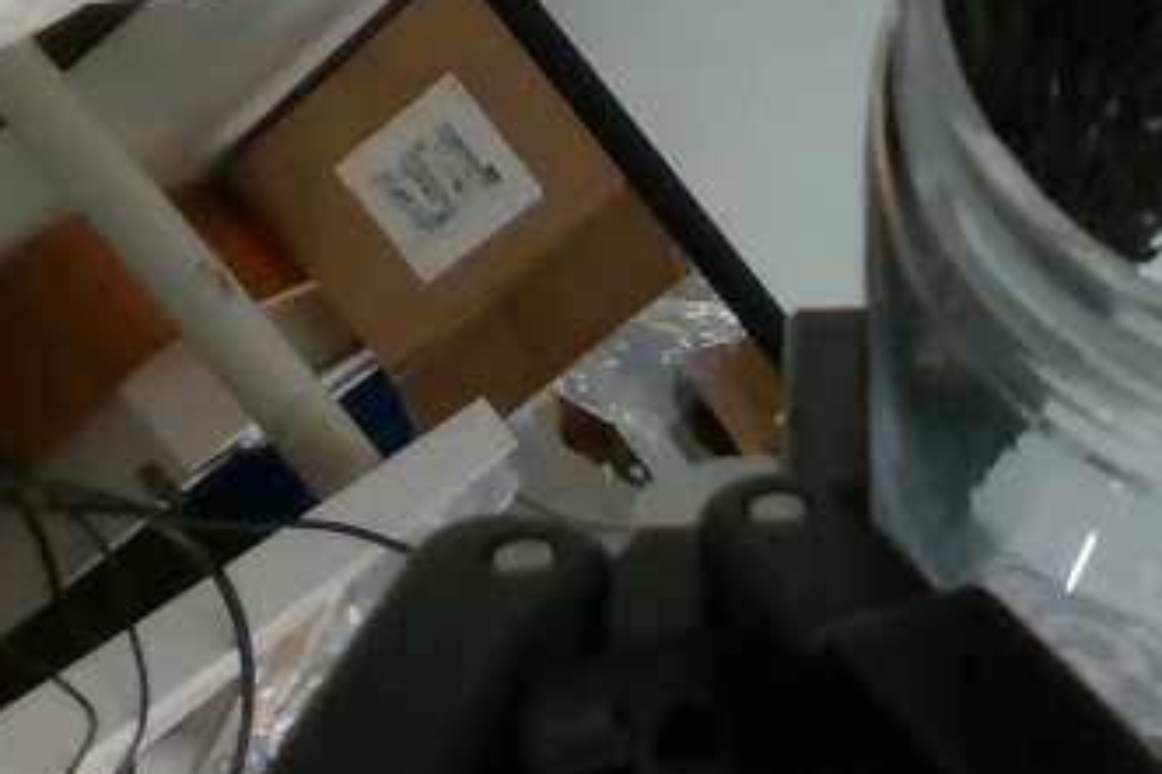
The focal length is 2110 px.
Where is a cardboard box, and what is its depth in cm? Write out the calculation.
Location: (446, 194)
Edge pixels: (339, 67), (570, 362)
Apparent span = sqrt((570 - 339)**2 + (362 - 67)**2) = 375 px
Actual span ~ 23.4 cm
Distance = focal length * actual span / apparent span = 2110 * 23.4 / 375 = 131.7 cm
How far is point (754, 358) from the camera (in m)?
1.47
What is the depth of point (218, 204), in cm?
135.5
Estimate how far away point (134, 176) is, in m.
1.16
